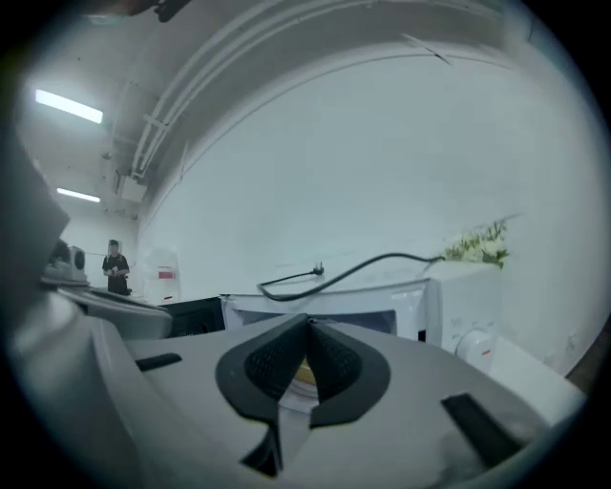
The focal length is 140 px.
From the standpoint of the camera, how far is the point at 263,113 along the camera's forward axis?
0.835 meters

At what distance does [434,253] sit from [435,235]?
60 millimetres

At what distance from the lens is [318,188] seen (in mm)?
585

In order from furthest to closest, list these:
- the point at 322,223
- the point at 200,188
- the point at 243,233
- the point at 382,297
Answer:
1. the point at 200,188
2. the point at 243,233
3. the point at 322,223
4. the point at 382,297

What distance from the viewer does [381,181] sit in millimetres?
475

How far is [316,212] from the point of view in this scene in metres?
0.577

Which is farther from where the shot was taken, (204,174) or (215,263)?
(204,174)

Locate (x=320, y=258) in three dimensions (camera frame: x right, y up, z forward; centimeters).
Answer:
(5.3, -5.7, 54.7)

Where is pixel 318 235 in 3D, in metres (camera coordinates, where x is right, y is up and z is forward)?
(0.047, 0.032, 0.562)

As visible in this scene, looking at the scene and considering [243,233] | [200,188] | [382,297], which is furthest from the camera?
[200,188]

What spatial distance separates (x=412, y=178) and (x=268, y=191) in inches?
25.37

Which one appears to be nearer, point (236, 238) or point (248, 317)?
point (248, 317)

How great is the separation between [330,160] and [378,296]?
1.944 ft

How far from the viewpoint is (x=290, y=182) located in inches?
25.62

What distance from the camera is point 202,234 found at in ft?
3.170

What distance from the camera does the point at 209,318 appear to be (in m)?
0.232

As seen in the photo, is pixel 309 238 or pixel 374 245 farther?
pixel 309 238

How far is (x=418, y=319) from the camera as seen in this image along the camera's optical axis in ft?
0.448

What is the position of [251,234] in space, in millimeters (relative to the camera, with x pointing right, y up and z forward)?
(-287, 47, 727)

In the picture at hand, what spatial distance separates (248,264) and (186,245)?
2.898 feet

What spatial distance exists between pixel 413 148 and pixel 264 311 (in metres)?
0.721

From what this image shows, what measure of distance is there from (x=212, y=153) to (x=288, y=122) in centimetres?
86.4

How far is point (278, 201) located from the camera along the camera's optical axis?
2.201 ft
